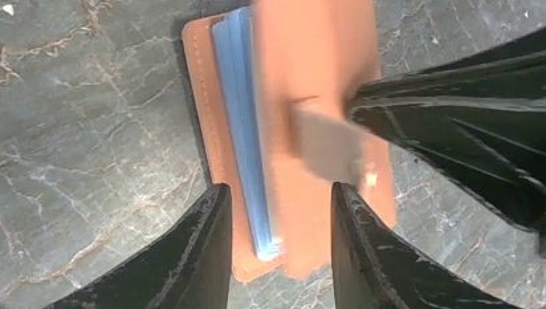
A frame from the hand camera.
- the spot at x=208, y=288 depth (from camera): 3.9 in.
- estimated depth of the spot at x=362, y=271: 3.5 in.
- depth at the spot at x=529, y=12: 12.1 in.
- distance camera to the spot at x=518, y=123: 7.2 in.
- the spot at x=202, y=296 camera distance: 3.7 in.
